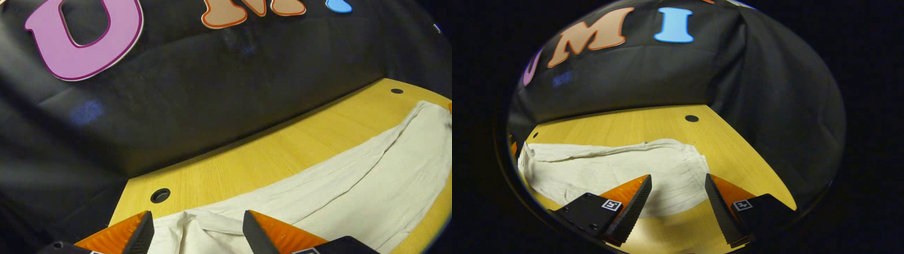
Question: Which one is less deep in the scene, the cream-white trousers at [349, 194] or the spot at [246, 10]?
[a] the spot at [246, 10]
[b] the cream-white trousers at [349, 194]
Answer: b

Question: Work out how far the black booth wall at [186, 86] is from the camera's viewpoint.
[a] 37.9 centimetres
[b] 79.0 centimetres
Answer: a

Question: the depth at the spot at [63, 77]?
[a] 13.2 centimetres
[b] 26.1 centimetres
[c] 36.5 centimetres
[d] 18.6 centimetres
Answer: b

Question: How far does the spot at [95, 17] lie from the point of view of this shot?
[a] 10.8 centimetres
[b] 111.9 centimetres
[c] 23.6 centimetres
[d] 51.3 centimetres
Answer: c

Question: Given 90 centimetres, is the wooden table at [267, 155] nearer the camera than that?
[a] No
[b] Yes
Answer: b

